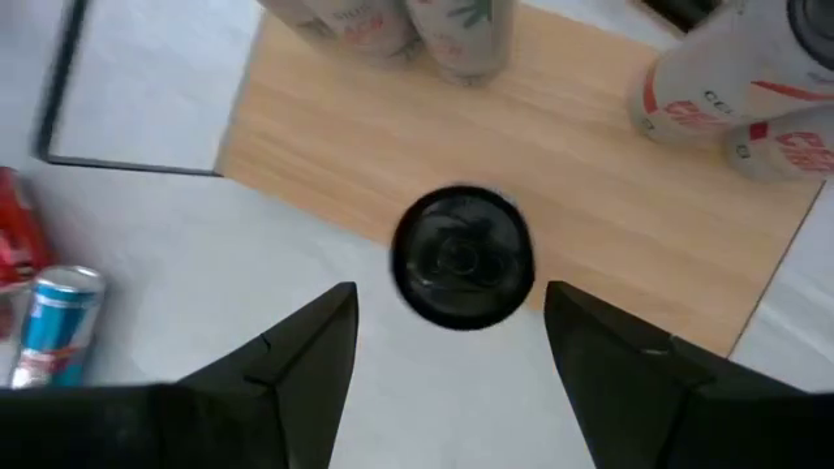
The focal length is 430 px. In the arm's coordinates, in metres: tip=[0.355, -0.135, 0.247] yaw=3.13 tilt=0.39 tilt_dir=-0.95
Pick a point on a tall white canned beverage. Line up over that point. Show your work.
Tall white canned beverage: pixel (464, 26)
Going straight down, the gripper lands at: (472, 281)
Offset right in the picture ≈ -0.009 m
Offset up in the picture ≈ 0.111 m
Picture right, in the arm's axes = (cos(yaw), sin(yaw)) = (cos(3.13), sin(3.13)) = (-1.000, 0.012)
Picture up, in the arm's axes = (-sin(yaw), cos(yaw)) = (-0.012, -1.000)
Move = offset right · picture right + offset up · picture up = -0.009 · (-1.000, 0.012) + 0.111 · (-0.012, -1.000) = (0.008, -0.111) m
Goal = tip + move = (0.355, -0.135) + (0.008, -0.111) = (0.363, -0.246) m
Length of the move = √(0.008² + (-0.111)²) = 0.111 m
Lined up already (within 0.02 m)? 0.111 ≥ 0.02, so no
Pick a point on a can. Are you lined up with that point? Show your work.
Can: pixel (68, 288)
Going straight down, the gripper lands at: (472, 281)
Offset right in the picture ≈ -0.371 m
Offset up in the picture ≈ -0.041 m
Picture right, in the arm's axes = (cos(yaw), sin(yaw)) = (cos(3.13), sin(3.13)) = (-1.000, 0.012)
Picture up, in the arm's axes = (-sin(yaw), cos(yaw)) = (-0.012, -1.000)
Move = offset right · picture right + offset up · picture up = -0.371 · (-1.000, 0.012) + (-0.041) · (-0.012, -1.000) = (0.371, 0.037) m
Goal = tip + move = (0.355, -0.135) + (0.371, 0.037) = (0.726, -0.098) m
Length of the move = √(0.371² + 0.037²) = 0.373 m
Lined up (within 0.02 m)? 0.373 ≥ 0.02, so no
